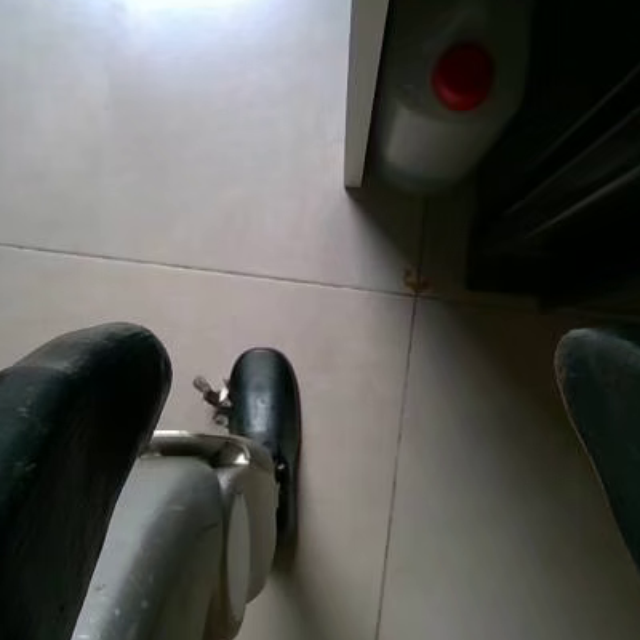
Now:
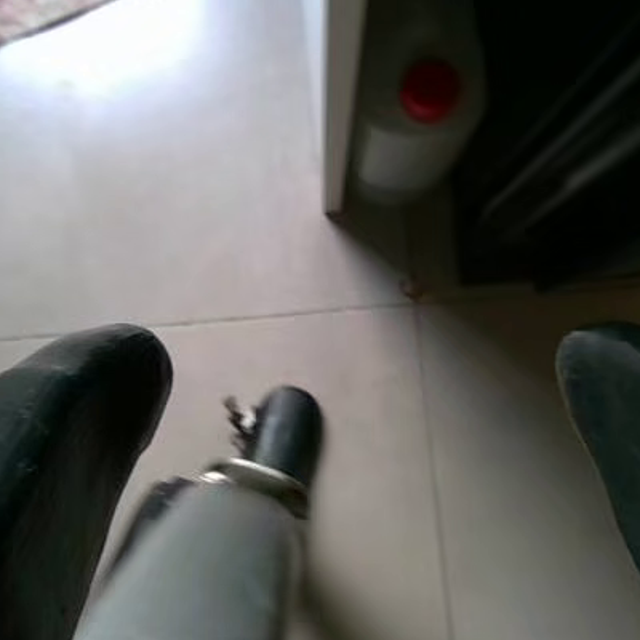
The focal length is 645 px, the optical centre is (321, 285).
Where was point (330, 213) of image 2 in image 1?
[350, 188]
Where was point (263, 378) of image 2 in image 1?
[250, 337]
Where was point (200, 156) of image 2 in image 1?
[234, 104]
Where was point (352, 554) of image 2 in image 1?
[300, 527]
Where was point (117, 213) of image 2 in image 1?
[141, 145]
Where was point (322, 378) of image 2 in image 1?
[306, 350]
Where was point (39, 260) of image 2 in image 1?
[57, 175]
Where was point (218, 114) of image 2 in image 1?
[260, 66]
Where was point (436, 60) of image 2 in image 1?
[478, 48]
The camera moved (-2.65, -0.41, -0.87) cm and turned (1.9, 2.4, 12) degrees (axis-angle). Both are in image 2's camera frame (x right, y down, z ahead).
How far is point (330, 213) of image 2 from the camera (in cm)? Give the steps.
In image 1: (350, 188)
Lens distortion: small
Corrected for the turn = (350, 188) rotated by (-1.9, -2.4, -12) degrees = (305, 209)
Disparity in x = 305 − 330 = -25 px
Pixels from centre = 305 − 321 = -16 px
Depth = (focal length × move right − pixels from centre × move ahead) ÷ disparity = (645 × (-2.65) − (-16) × (-0.87)) ÷ (-25) = (-1709.25 − 13.92) ÷ (-25) = -1723.17 ÷ (-25) = 68.9 cm
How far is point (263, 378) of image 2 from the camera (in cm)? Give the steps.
In image 1: (250, 337)
Lens distortion: small
Corrected for the turn = (250, 337) rotated by (-1.9, -2.4, -12) degrees = (237, 375)
Disparity in x = 237 − 263 = -26 px
Pixels from centre = 237 − 321 = -84 px
Depth = (focal length × move right − pixels from centre × move ahead) ÷ disparity = (645 × (-2.65) − (-84) × (-0.87)) ÷ (-26) = (-1709.25 − 73.08) ÷ (-26) = -1782.33 ÷ (-26) = 68.6 cm
